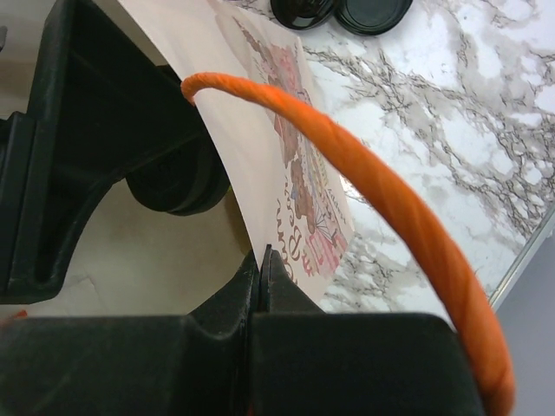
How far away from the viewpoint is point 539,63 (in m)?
0.421

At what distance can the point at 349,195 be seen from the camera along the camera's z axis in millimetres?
428

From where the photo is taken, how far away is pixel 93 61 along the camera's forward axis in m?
0.118

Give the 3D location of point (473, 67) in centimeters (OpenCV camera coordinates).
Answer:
(24.2, -17.8, 42.0)

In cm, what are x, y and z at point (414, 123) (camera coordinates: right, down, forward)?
(16.9, -10.8, 42.3)

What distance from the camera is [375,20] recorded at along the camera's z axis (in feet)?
1.297

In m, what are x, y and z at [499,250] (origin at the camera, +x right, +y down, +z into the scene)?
(0.285, 0.052, 0.439)

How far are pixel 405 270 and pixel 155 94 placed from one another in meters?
0.385

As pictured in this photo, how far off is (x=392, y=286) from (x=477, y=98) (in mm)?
260

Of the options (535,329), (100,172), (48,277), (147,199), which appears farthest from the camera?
(535,329)

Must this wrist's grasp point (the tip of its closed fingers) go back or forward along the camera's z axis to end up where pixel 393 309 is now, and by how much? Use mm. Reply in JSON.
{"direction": "forward", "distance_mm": 293}

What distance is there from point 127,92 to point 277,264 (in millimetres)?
89

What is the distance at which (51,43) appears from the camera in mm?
104

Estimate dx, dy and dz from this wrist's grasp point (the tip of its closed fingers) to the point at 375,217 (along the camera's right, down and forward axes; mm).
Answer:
(127, -10, 284)

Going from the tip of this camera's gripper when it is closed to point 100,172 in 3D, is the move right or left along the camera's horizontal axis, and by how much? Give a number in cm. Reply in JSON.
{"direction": "left", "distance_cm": 5.5}

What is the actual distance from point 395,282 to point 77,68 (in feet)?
1.369

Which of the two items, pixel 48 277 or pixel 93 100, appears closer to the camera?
pixel 48 277

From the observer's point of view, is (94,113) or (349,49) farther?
(349,49)

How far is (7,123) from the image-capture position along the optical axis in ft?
0.298

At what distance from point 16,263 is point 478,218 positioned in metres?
0.476

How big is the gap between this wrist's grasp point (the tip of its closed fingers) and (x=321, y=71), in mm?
331

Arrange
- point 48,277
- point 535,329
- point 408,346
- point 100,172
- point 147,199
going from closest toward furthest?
point 408,346 < point 48,277 < point 100,172 < point 147,199 < point 535,329

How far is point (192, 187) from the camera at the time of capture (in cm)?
18.3

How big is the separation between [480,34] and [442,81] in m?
0.074

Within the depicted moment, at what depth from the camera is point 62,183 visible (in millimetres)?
101

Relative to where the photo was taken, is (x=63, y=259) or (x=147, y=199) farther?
(x=147, y=199)

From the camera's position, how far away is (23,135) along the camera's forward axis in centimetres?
8.9
